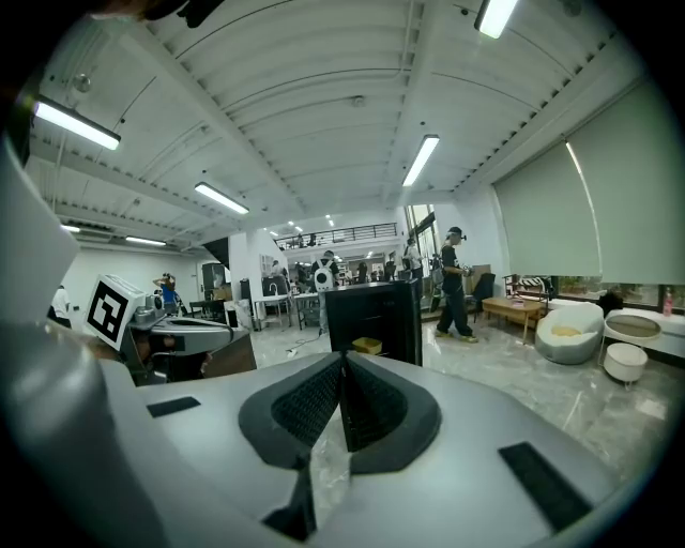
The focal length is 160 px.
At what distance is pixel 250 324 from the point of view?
12.335 ft

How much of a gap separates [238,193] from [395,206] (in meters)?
3.49

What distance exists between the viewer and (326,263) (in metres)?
2.95

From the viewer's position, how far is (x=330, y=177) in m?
2.70

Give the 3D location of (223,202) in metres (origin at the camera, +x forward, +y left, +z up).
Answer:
(2.214, 1.999, 1.177)

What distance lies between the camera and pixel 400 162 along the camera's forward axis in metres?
2.38

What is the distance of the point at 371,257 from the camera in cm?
528.1

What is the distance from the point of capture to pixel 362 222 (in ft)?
16.87

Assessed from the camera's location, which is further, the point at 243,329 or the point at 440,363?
the point at 243,329

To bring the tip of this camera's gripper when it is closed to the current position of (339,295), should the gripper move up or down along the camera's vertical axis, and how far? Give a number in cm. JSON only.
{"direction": "down", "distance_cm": 5.1}

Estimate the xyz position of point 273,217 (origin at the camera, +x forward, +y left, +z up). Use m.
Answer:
(3.895, 1.806, 1.443)

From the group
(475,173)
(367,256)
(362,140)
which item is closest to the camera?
(362,140)

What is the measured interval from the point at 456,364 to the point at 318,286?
2.25 m

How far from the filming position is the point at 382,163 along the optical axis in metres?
2.40

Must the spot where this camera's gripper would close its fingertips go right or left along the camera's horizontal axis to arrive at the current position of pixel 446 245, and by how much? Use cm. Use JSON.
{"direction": "right", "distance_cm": 149.5}

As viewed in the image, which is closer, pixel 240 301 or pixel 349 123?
pixel 349 123

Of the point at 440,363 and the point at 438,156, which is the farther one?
the point at 438,156

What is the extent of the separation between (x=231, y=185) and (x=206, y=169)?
0.61 m

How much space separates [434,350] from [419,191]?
3.52 meters

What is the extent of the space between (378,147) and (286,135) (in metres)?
1.30

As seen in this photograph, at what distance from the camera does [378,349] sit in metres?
0.83

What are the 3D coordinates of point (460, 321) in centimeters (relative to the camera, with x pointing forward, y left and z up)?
(193.9, -165.7, -68.1)

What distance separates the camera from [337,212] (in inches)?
154.14

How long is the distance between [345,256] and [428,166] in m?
3.47

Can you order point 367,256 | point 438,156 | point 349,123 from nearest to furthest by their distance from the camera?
point 349,123
point 438,156
point 367,256

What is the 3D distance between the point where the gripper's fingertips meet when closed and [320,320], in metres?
3.13

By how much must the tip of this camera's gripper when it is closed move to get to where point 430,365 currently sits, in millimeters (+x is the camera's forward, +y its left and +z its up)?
(1500, -1030, -1024)
